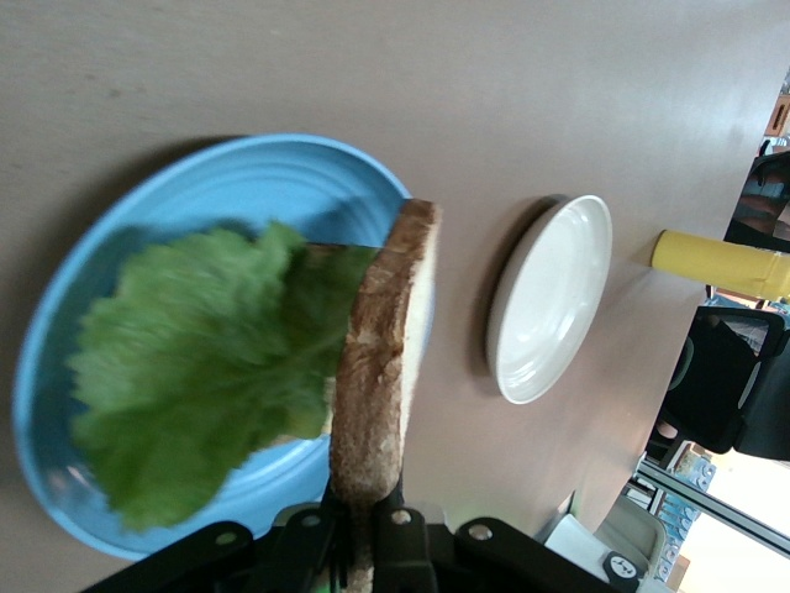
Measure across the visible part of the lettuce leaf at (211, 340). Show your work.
Real size: about 10.8 cm
Edge pixels: (157, 525), (243, 236)
Apparent size = sqrt((243 - 157)^2 + (525 - 236)^2) = 302 px
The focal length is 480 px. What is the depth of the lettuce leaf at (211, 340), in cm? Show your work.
Distance = focal length * real size / apparent size = 480 * 10.8 / 302 = 17.2 cm
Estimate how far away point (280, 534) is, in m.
0.112
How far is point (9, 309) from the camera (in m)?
0.158
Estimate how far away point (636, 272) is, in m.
0.692
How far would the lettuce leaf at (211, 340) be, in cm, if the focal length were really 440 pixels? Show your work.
Distance = focal length * real size / apparent size = 440 * 10.8 / 302 = 15.7 cm
